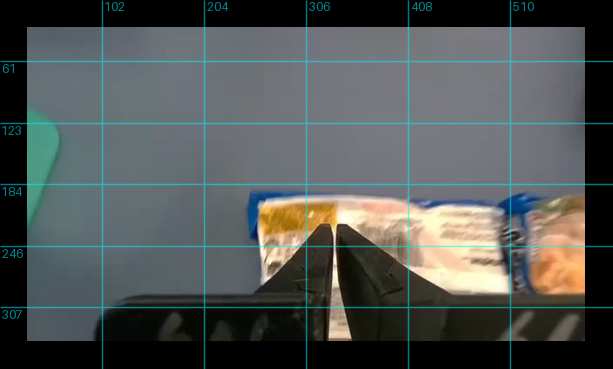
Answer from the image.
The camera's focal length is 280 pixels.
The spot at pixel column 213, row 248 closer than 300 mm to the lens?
Yes

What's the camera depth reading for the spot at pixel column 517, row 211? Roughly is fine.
136 mm

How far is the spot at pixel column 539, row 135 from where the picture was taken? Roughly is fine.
171 mm

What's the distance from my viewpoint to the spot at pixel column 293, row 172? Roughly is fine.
162 mm

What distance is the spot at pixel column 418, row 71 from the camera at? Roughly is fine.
176 mm

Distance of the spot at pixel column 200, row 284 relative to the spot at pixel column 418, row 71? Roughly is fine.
180 mm

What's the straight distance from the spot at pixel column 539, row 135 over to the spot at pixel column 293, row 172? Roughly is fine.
152 mm

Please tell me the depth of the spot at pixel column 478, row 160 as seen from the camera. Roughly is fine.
167 mm

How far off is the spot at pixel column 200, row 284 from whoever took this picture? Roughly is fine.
150 mm

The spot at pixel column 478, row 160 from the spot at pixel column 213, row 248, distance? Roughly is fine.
162 mm

